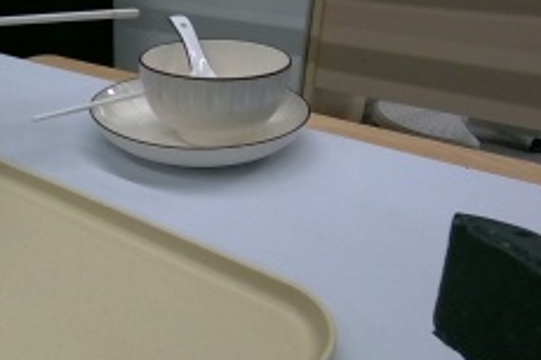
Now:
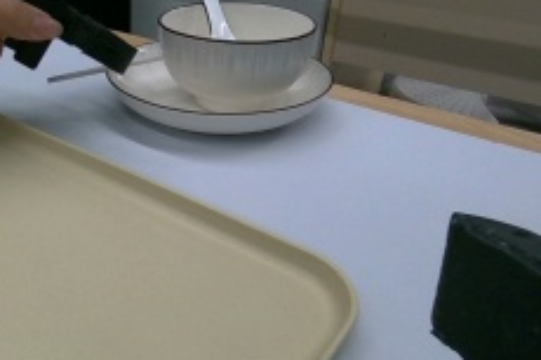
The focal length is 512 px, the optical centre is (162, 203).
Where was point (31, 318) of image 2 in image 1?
[16, 358]
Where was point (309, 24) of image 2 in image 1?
[285, 60]
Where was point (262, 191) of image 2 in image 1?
[243, 223]
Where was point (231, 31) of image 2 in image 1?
[210, 67]
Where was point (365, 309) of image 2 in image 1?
[345, 337]
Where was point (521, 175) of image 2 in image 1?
[494, 199]
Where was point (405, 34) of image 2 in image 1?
[384, 60]
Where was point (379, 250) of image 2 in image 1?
[358, 278]
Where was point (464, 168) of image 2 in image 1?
[439, 193]
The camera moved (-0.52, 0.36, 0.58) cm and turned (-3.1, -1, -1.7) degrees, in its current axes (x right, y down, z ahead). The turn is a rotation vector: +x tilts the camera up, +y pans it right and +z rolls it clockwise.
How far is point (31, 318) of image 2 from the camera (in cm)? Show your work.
Same point in image 1: (16, 358)
Lens distortion: small
With the camera's turn undone = (16, 358) rotated by (3.1, 1, 1.7) degrees = (24, 323)
Parallax in x = 24 - 31 = -7 px, too small to triangulate
Depth by eye ~ 21.7 cm
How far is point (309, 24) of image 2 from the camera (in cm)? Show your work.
Same point in image 1: (285, 60)
Lens distortion: small
With the camera's turn undone = (285, 60) rotated by (3.1, 1, 1.7) degrees = (301, 33)
Parallax in y = 33 - 24 = 9 px, too small to triangulate
Depth by eye ~ 36.8 cm
